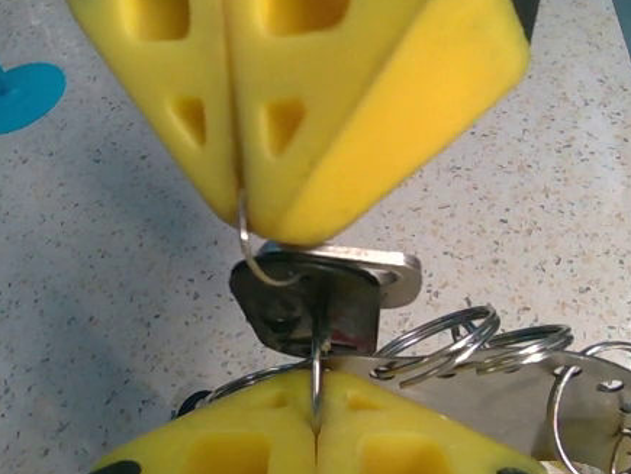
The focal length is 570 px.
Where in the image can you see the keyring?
[318, 364]

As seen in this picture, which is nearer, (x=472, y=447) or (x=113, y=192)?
(x=472, y=447)

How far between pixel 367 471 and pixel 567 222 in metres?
0.230

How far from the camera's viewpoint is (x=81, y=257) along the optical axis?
1.009ft

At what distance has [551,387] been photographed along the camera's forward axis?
115mm

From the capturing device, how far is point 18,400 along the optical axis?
0.870 ft

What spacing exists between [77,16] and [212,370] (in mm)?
210

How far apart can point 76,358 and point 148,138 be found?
5.72 inches

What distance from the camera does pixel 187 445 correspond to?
0.071 metres

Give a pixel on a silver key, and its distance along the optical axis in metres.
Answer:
(314, 294), 0.098 metres

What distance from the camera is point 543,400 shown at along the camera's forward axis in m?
0.115

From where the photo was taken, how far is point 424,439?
73 mm

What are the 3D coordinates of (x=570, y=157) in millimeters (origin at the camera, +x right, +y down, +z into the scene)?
(132, -42, 291)

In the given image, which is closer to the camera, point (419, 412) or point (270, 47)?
point (270, 47)

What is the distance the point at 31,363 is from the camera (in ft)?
0.904

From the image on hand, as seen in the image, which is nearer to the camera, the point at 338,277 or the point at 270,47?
the point at 270,47

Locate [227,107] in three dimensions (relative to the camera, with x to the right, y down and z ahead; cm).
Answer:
(-1.0, -1.4, 6.1)

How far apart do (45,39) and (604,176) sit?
1.362ft

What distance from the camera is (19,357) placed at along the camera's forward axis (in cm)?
27.8
